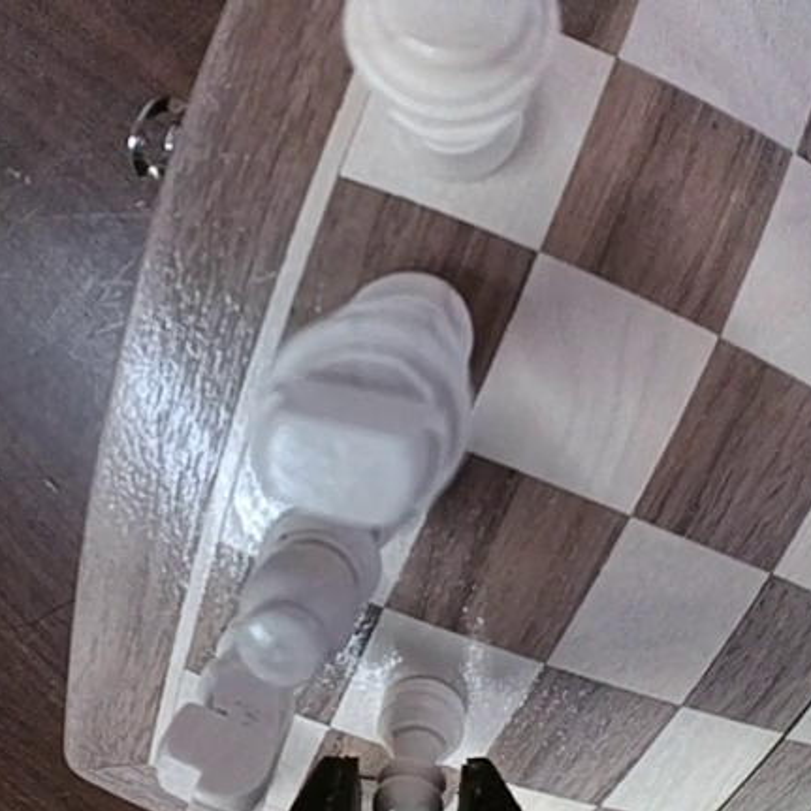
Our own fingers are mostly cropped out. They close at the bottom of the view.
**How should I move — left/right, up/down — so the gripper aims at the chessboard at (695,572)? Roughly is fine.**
Approximately 5 cm right and 3 cm up.

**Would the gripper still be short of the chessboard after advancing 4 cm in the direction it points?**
No.

